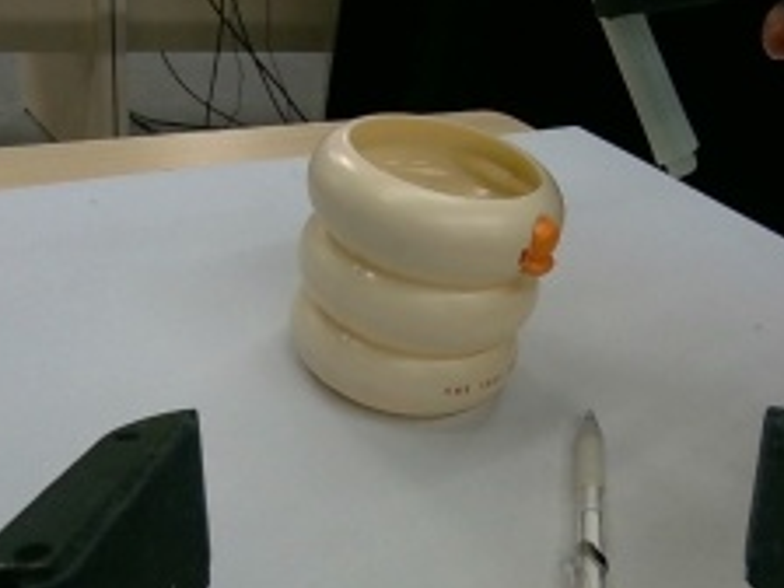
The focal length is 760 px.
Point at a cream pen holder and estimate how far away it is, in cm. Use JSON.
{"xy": [439, 204], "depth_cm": 26.1}
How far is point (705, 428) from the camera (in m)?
0.363
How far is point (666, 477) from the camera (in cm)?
32.7
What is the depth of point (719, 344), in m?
0.430
